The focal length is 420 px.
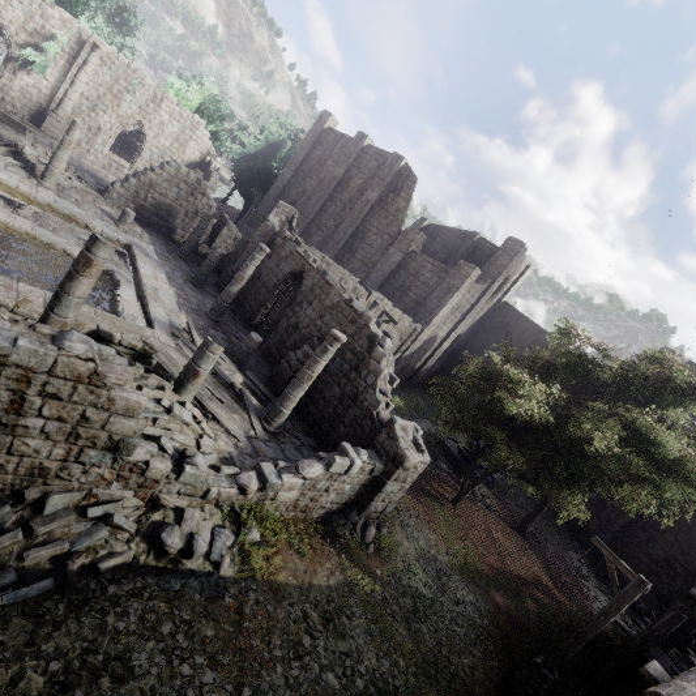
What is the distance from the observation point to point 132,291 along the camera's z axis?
15819mm

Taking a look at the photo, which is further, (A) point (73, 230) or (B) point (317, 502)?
(A) point (73, 230)

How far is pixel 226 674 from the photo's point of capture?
7.47 meters

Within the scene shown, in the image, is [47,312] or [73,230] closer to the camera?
[47,312]

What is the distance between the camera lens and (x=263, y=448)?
12.7 meters

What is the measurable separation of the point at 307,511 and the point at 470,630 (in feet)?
20.6

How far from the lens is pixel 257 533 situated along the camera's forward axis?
10.3 meters

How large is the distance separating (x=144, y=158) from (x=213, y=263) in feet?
52.9

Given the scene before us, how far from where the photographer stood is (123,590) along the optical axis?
7569 millimetres

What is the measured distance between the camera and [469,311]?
106 feet

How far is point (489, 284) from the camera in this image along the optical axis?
1259 inches

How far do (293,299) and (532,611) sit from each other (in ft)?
52.3

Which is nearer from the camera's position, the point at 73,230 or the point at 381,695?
the point at 381,695

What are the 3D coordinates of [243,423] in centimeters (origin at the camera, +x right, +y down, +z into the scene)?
(-328, 232, 1303)

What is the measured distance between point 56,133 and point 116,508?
2885 centimetres

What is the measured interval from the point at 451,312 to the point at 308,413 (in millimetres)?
17710

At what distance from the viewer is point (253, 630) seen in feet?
28.2

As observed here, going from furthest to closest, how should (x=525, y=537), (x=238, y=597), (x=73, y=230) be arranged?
(x=525, y=537)
(x=73, y=230)
(x=238, y=597)

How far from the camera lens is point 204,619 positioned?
26.6ft

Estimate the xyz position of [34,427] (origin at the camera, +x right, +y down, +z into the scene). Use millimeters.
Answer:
(-5100, 1274, 6673)

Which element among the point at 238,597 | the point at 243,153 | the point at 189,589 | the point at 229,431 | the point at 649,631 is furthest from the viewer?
the point at 243,153

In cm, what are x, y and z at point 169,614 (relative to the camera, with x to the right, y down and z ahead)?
(-330, 487, 776)

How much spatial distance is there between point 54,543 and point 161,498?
2043 mm
